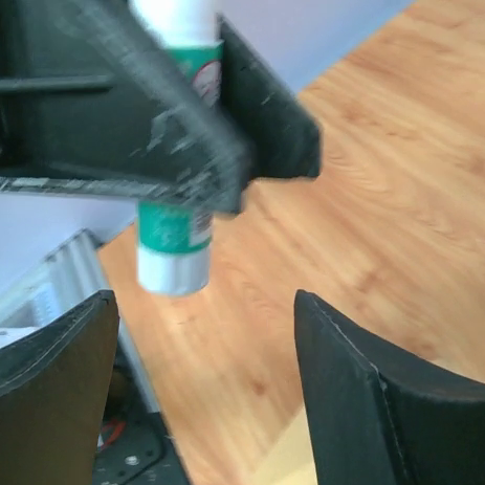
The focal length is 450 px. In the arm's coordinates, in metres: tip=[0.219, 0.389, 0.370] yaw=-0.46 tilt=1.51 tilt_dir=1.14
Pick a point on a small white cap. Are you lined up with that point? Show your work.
Small white cap: at (180, 21)
Going straight down, the gripper lands at: (187, 303)
Error right in the image ≈ 0.040 m
Error up in the image ≈ 0.016 m
Image right, in the arm's axes = (cos(yaw), sin(yaw)) = (cos(-0.46), sin(-0.46)) = (0.896, -0.444)
Image up, in the arm's axes = (-sin(yaw), cos(yaw)) = (0.444, 0.896)
Move = error right × image right + error up × image up = 0.040 × (0.896, -0.444) + 0.016 × (0.444, 0.896) = (0.043, -0.003) m
Target = tip + move = (0.219, 0.389) + (0.043, -0.003) = (0.262, 0.386) m
Distance to move = √(0.043² + (-0.003)²) = 0.043 m
Lined up (within 0.02 m)? 0.043 ≥ 0.02, so no
